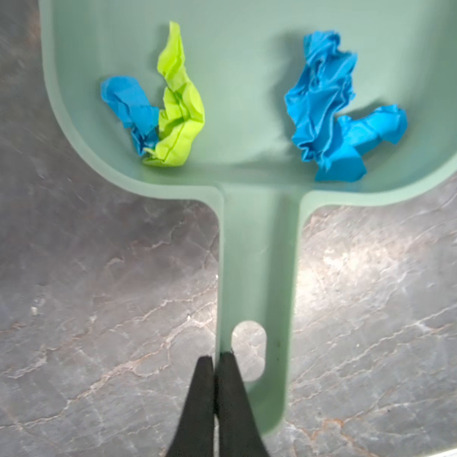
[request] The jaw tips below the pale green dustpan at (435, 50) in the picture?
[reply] Yes.
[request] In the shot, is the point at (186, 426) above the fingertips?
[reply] No.
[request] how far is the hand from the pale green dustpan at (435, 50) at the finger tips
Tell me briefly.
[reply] Looks like 0.168 metres.
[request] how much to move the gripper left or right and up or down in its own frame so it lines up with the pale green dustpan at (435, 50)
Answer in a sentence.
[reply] Go 0.107 metres right and 0.102 metres up.
